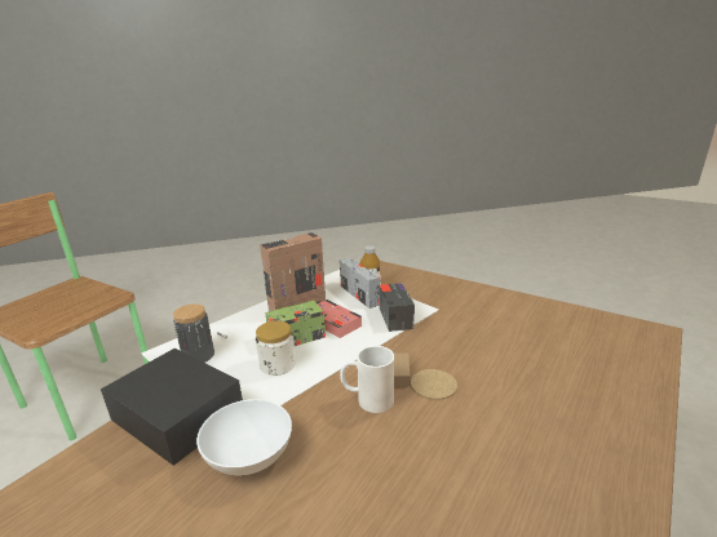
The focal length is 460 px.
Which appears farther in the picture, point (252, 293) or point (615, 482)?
point (252, 293)

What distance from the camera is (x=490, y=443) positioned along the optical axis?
0.828 metres

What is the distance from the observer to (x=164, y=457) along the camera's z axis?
0.800 m

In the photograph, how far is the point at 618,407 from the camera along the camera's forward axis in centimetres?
90.8

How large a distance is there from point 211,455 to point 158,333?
186.1cm

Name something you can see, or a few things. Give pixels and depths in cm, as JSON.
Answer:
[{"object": "box", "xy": [293, 271], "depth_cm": 122.1}, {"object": "jar", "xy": [275, 347], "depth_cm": 98.5}]

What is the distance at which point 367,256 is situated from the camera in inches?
52.80

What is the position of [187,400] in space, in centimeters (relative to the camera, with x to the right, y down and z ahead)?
(-31.6, 24.6, 82.9)

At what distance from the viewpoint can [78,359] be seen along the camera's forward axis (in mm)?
2245

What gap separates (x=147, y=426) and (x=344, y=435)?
1.162 feet

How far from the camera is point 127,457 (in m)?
0.813

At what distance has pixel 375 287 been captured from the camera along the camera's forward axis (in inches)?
50.21

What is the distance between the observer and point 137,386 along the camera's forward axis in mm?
870

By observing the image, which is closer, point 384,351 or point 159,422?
point 159,422

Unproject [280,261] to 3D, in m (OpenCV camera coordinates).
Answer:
(-0.203, -0.018, 1.189)

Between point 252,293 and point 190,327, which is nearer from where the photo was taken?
point 190,327

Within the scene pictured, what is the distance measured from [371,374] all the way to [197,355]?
440mm

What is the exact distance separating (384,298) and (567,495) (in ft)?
2.014
